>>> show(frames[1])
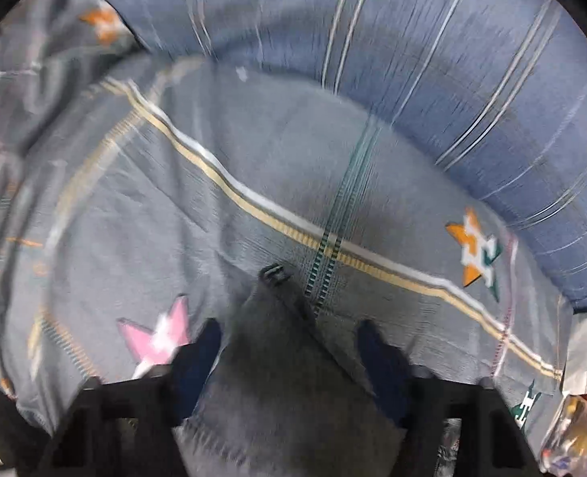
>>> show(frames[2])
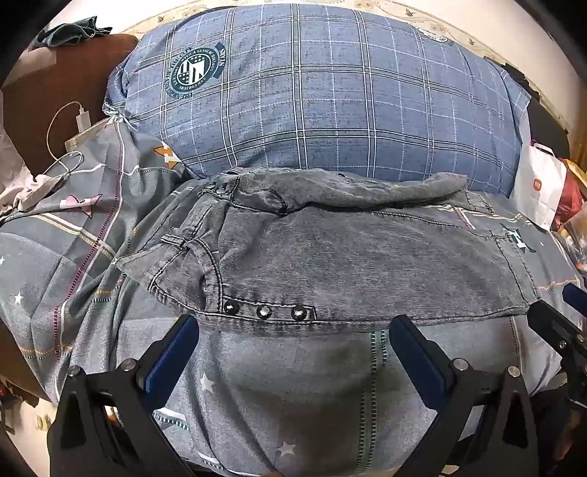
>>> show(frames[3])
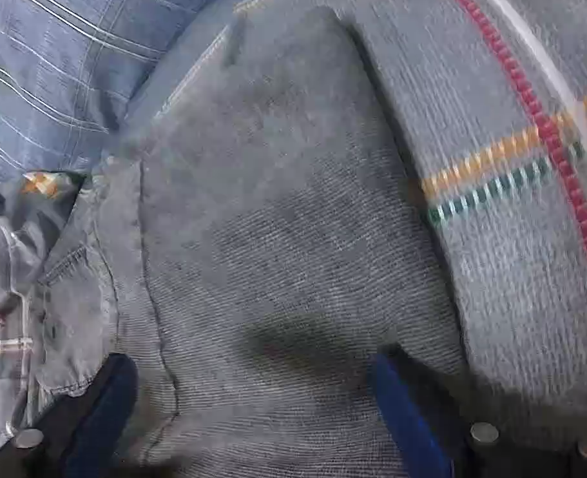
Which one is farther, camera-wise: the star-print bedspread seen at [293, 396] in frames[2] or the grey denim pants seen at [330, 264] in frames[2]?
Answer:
the grey denim pants
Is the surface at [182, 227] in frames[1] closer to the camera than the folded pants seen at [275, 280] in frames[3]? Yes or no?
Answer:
no
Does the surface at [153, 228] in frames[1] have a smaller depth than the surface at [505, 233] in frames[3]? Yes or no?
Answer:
no
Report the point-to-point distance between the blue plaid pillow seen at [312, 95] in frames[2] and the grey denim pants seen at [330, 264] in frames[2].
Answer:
about 37.5 centimeters
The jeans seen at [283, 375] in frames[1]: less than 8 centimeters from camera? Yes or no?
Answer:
no
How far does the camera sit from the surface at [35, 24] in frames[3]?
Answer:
about 37.9 centimeters
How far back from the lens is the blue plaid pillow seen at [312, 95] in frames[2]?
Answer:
about 39.7 centimeters
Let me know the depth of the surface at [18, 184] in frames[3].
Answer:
about 58.1 centimeters
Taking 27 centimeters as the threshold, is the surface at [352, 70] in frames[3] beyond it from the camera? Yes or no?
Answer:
no
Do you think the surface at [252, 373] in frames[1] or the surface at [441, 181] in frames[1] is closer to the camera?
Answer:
the surface at [252, 373] in frames[1]
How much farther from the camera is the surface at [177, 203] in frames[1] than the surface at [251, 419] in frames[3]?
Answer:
4.2 centimeters
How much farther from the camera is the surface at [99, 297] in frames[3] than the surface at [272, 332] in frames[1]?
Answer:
8.0 centimeters
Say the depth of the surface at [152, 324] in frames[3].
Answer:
about 18.9 centimeters
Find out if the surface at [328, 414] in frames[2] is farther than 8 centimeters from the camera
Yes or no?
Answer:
yes
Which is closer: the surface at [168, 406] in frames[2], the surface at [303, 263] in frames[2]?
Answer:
the surface at [168, 406] in frames[2]
